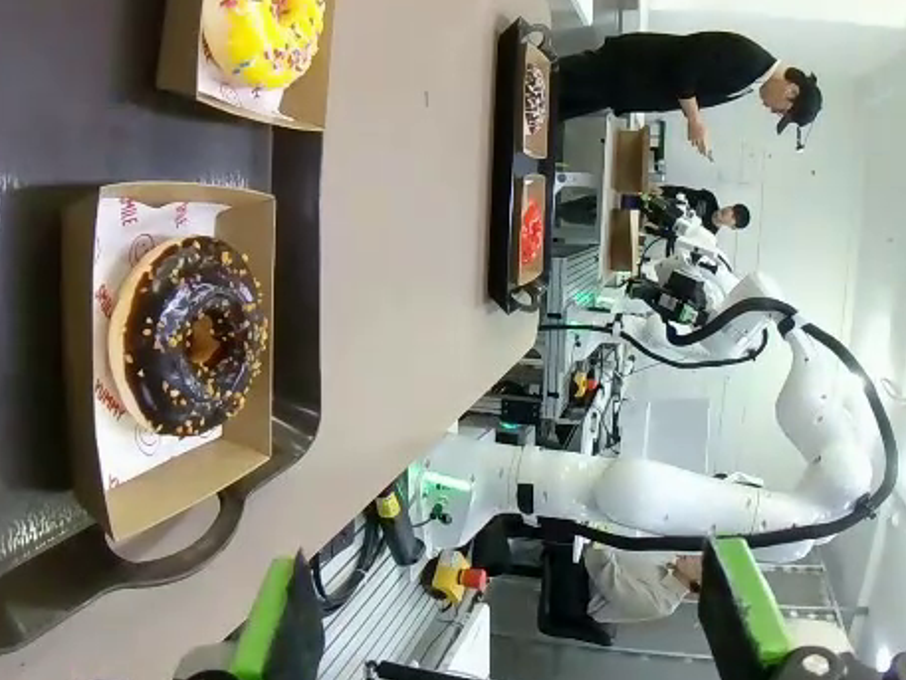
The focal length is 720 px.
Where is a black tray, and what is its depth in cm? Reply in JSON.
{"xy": [512, 163], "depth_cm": 88.8}
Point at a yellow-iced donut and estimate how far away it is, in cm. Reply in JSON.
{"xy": [266, 0], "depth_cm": 31.4}
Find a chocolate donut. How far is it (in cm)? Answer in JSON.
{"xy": [187, 324], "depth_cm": 29.4}
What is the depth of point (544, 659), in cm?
431.3
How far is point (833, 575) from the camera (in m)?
4.86
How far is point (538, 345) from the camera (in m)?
2.74
